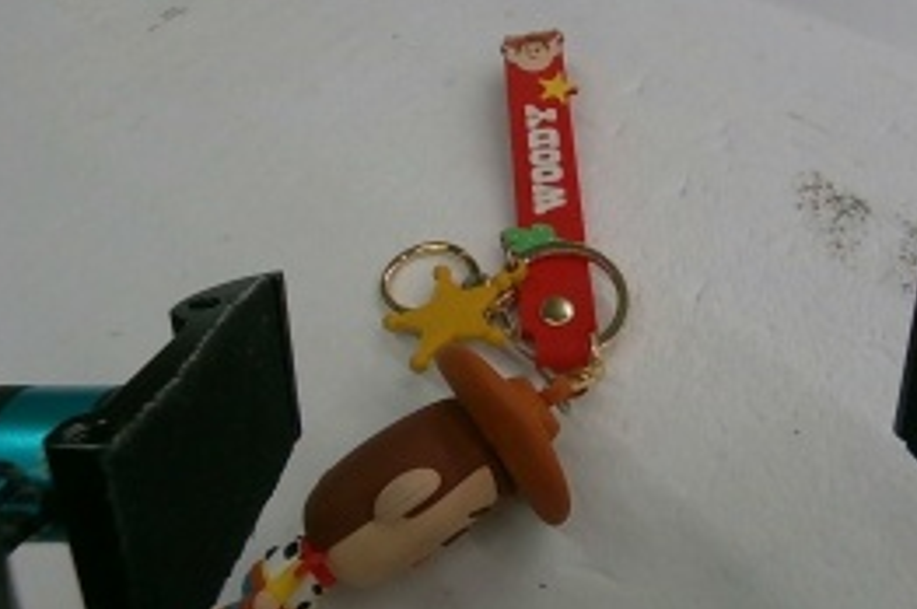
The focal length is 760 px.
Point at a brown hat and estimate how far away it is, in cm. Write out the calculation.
Location: (505, 404)
Endpoints: (465, 347), (570, 500)
Apparent span = sqrt((570 - 465)^2 + (500 - 347)^2) = 186 px
Physical span: about 3.1 cm
Depth = focal length * physical span / apparent span = 760 * 3.1 / 186 = 12.7 cm
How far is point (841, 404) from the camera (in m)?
0.15
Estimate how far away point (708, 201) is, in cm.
19.1
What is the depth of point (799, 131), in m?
0.20
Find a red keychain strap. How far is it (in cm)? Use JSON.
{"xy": [558, 295], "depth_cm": 16.8}
